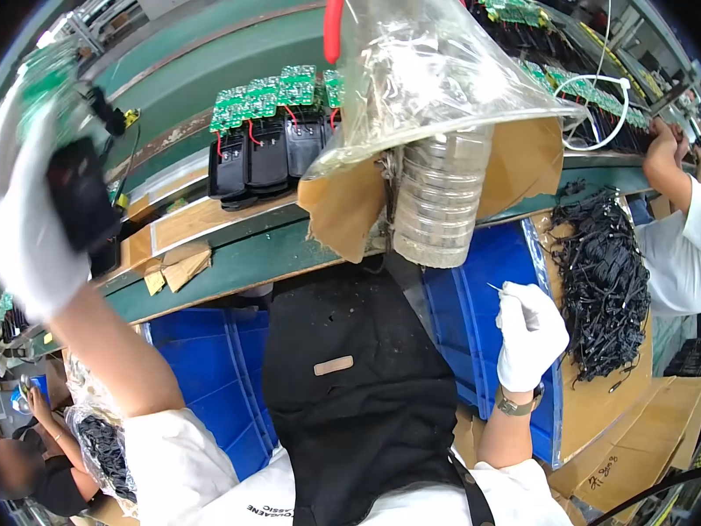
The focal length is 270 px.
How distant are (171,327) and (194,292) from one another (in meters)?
0.17

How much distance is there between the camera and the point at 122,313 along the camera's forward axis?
311 millimetres

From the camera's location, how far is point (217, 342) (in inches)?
23.48

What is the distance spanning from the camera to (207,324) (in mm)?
573

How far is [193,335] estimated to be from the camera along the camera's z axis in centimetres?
50.0

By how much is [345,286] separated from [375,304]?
0.223 feet

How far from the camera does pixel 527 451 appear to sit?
260mm

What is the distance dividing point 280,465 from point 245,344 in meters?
0.52

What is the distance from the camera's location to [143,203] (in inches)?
11.54

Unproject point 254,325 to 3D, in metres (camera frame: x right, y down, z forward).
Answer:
(-0.304, 0.196, 0.796)

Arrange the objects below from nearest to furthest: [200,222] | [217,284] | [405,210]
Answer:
[405,210] → [200,222] → [217,284]

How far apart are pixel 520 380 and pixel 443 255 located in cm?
16.3

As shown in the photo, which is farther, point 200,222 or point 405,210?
point 200,222

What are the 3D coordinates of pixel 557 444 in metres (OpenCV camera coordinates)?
(0.376, 0.317, 0.286)

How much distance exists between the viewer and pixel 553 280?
13.28 inches

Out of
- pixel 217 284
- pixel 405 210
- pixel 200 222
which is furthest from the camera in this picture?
pixel 217 284

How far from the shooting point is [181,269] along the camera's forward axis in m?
0.32

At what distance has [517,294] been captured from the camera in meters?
0.21

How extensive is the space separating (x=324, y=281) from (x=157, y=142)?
1.388 ft

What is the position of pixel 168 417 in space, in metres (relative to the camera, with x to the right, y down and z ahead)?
(-0.195, 0.159, 0.199)

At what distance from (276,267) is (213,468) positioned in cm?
25.9
